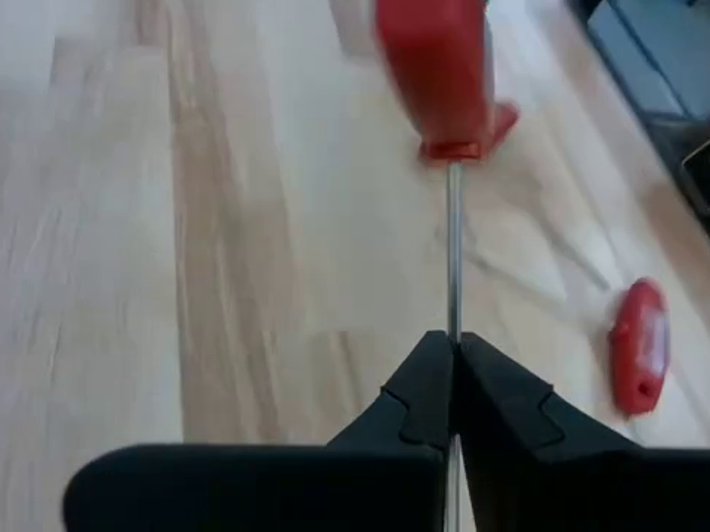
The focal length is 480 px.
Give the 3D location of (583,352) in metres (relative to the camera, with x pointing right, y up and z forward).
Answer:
(0.109, -0.041, 0.218)

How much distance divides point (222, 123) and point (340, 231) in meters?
0.074

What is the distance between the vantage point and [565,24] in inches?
15.51

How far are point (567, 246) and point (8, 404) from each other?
24.5 centimetres

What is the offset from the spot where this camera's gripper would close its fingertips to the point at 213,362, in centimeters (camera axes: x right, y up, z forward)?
(-6.9, -1.3, 6.0)

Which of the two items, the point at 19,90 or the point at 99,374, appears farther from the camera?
the point at 19,90

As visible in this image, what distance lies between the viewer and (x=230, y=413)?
0.529 ft

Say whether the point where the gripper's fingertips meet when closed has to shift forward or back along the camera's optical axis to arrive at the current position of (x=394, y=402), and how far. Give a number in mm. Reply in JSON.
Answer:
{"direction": "back", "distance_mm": 38}

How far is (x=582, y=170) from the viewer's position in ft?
0.959

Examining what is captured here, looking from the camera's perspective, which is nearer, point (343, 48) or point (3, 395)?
point (3, 395)

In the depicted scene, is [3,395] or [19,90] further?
[19,90]

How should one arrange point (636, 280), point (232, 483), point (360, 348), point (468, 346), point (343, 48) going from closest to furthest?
point (232, 483)
point (468, 346)
point (360, 348)
point (636, 280)
point (343, 48)

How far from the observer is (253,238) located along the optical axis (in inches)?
7.79

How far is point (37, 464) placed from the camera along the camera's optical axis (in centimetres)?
14.1

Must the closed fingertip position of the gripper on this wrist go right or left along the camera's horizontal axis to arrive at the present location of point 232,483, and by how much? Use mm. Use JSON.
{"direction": "left", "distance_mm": 30}

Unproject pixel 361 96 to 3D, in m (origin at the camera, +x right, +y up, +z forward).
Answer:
(0.004, 0.093, 0.263)

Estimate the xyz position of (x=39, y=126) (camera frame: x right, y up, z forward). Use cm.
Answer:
(-12.1, 5.4, 19.6)

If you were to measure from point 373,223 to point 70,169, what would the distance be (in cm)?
12.0

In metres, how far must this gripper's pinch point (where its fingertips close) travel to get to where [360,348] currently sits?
0.082

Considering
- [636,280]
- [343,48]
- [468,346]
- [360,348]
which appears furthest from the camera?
[343,48]

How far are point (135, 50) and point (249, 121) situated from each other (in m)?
0.061

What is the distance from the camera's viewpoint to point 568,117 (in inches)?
12.60

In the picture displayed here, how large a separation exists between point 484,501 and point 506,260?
174 mm

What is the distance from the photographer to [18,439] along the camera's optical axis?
0.142 meters

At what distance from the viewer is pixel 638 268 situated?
261 millimetres

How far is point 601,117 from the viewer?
334 millimetres

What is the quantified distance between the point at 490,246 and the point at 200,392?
0.148 m
